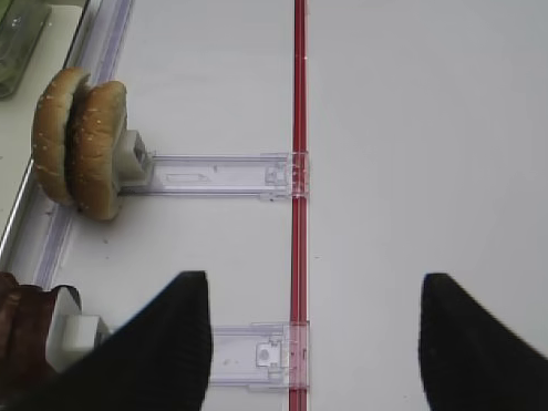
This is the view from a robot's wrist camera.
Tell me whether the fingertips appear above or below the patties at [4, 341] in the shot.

above

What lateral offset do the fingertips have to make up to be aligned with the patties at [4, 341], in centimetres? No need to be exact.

15 centimetres to the left

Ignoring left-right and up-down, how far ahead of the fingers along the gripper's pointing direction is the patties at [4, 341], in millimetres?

~117 millimetres

